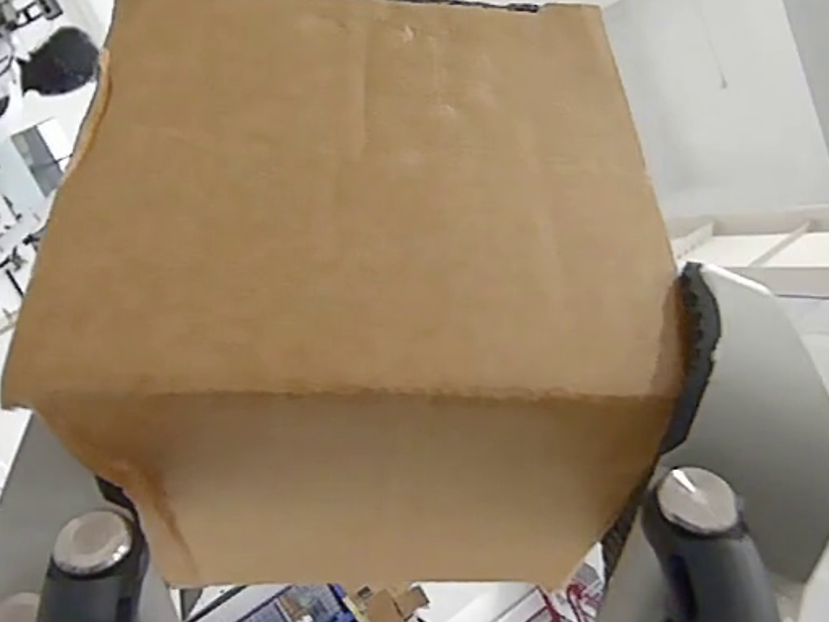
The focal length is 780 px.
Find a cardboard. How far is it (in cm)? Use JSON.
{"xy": [284, 164], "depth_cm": 10.5}
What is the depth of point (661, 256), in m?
0.103
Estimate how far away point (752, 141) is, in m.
4.519
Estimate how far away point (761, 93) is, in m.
4.301
